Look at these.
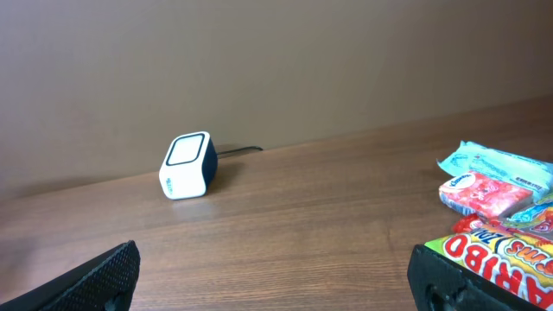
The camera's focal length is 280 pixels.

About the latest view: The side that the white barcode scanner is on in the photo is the left.
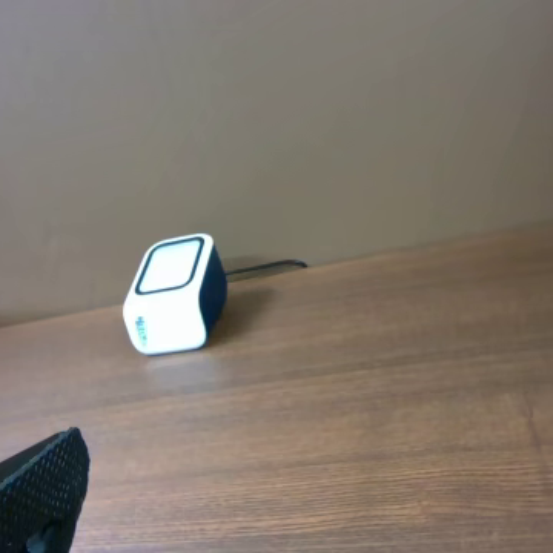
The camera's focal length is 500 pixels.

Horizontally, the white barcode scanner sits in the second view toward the left.
